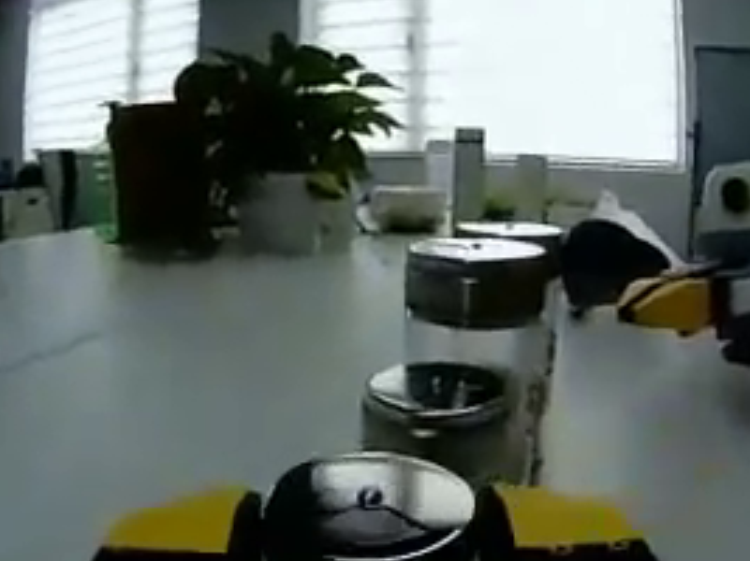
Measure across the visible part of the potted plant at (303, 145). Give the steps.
True size ≈ 35.5 cm
Opposite edges: (268, 50), (337, 237)
Size in the image = √((337 - 268)² + (237 - 50)²) = 199 px
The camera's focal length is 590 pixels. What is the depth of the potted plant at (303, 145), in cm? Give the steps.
Depth = focal length × true size / size in the image = 590 × 35.5 / 199 = 105.3 cm
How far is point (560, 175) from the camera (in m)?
2.334
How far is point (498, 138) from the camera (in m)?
2.489
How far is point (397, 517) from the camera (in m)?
0.109
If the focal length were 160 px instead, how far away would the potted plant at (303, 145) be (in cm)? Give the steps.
Depth = focal length × true size / size in the image = 160 × 35.5 / 199 = 28.5 cm
